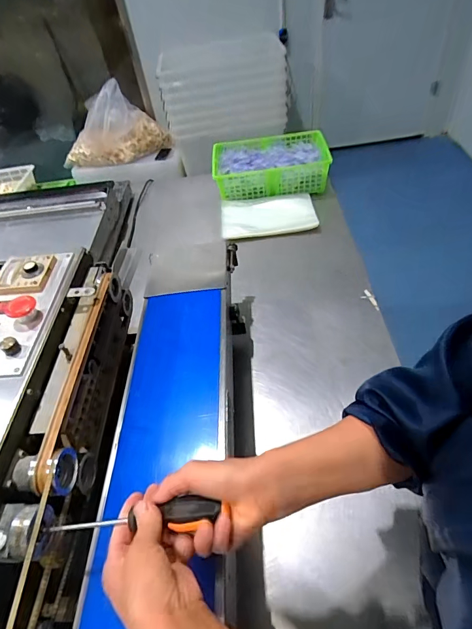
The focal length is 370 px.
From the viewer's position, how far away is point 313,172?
3.516 feet

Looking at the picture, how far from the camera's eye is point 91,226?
3.186 feet

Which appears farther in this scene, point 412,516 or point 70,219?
point 70,219

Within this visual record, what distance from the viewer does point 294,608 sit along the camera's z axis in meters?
0.478

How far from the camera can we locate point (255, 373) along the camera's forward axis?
724 mm

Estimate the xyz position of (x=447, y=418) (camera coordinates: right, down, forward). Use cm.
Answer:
(18.2, 8.9, 31.8)

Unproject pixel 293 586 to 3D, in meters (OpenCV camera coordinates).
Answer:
(0.076, 0.360, 0.491)

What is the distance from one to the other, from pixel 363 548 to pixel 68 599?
1.232 feet

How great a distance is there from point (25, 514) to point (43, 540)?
0.031 m

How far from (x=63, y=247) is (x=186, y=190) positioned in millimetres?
421

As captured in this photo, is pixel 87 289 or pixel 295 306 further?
pixel 295 306

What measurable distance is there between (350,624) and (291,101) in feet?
9.013

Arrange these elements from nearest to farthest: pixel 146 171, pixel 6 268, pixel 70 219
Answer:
pixel 6 268 → pixel 70 219 → pixel 146 171

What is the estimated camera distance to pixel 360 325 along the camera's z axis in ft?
2.496

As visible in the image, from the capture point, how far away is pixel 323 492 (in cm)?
34.7

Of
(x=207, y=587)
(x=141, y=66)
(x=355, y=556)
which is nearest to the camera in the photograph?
(x=207, y=587)

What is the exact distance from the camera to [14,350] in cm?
47.2

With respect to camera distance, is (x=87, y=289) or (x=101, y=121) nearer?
(x=87, y=289)

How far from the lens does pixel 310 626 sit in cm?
46.5

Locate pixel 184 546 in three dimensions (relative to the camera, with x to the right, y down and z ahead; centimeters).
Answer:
(-4.5, 20.3, 32.5)

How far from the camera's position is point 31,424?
1.427 ft

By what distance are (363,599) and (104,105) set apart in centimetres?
248.7

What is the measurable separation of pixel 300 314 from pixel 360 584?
18.80 inches
